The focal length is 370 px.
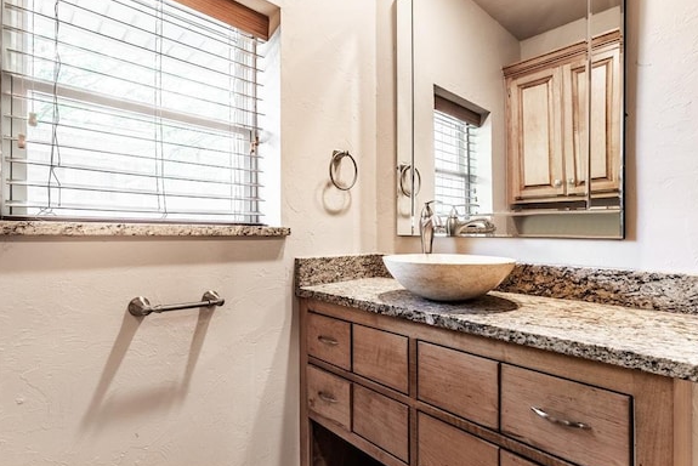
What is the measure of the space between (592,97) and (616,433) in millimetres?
831

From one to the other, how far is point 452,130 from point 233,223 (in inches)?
33.4

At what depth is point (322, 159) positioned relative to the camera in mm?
1373

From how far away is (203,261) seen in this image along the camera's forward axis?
109cm

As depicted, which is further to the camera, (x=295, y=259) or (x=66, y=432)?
(x=295, y=259)

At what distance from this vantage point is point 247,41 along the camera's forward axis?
130 centimetres

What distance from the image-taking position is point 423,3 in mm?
1463

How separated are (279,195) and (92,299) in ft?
1.97

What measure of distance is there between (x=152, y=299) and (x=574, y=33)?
1.39 metres

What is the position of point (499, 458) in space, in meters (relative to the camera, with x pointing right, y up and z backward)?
(0.31, -0.46, -0.77)

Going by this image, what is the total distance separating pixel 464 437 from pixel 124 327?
2.86ft

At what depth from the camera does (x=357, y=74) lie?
4.92 ft

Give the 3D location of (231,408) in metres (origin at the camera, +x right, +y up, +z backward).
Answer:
(-0.36, -0.54, -1.14)

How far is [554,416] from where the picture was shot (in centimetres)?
69

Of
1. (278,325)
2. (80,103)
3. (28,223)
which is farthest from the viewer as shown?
(278,325)

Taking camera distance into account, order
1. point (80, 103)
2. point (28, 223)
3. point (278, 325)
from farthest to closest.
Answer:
1. point (278, 325)
2. point (80, 103)
3. point (28, 223)

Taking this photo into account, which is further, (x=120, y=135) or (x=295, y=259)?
(x=295, y=259)

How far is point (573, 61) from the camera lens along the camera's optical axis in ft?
3.51

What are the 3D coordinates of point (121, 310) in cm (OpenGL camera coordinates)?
(-58, -20, -95)

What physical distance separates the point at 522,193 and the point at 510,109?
0.90 ft

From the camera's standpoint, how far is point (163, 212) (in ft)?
3.56

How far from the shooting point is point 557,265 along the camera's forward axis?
1094mm

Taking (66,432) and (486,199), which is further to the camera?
(486,199)
